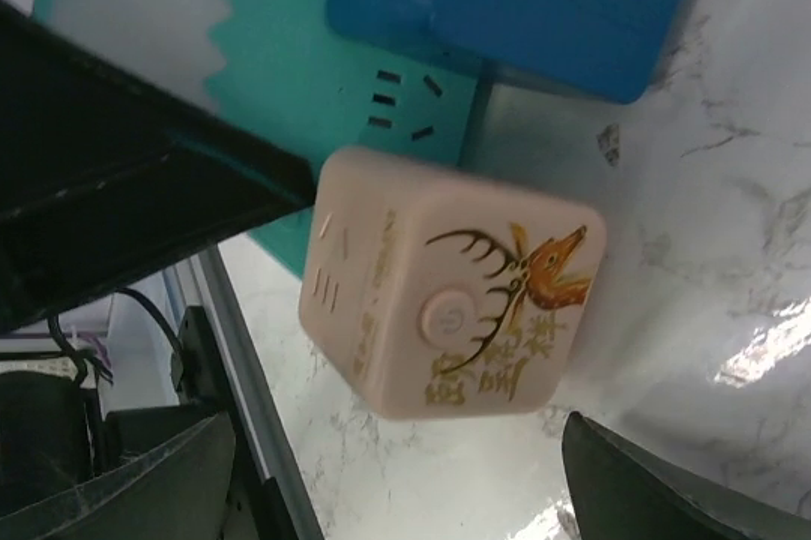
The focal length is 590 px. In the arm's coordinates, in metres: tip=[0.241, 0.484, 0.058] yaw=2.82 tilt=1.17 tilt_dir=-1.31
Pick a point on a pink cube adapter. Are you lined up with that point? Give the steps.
Pink cube adapter: pixel (445, 279)
Going straight down, the gripper lands at: (523, 416)
Gap right in the picture: about 0.024 m (as if seen from straight overhead; perspective puts the point's pixel left of the landing spot)
Gap up in the picture: about 0.035 m
Picture right, in the arm's axes = (cos(yaw), sin(yaw)) = (cos(2.82), sin(2.82)) = (-0.949, 0.316)
Picture up, in the arm's axes = (-sin(yaw), cos(yaw)) = (-0.316, -0.949)
Move = gap right * picture right + gap up * picture up = 0.024 * (-0.949, 0.316) + 0.035 * (-0.316, -0.949) = (-0.034, -0.026) m
Goal = tip + move = (0.241, 0.484) + (-0.034, -0.026) = (0.207, 0.458) m
Distance to move = sqrt((-0.034)^2 + (-0.026)^2) = 0.043 m
Lined up (within 0.02 m)? 0.043 >= 0.02, so no
